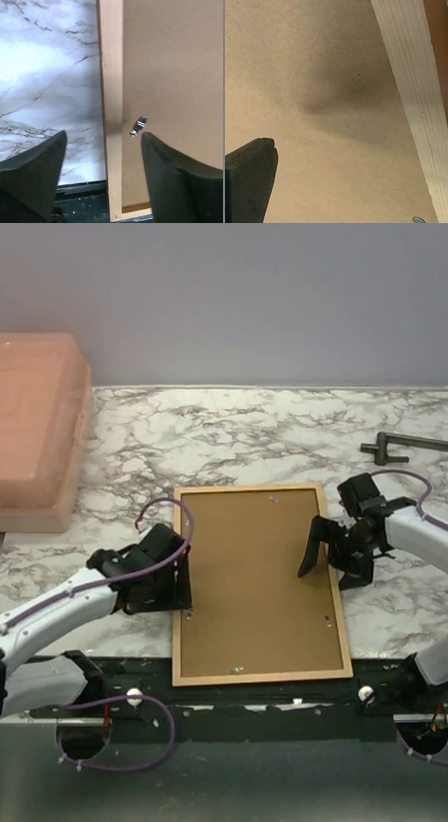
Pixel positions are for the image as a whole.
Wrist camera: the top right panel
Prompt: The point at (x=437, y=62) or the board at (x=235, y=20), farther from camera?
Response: The board at (x=235, y=20)

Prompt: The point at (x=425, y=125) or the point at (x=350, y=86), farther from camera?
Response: The point at (x=350, y=86)

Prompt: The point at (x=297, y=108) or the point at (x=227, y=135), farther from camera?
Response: The point at (x=227, y=135)

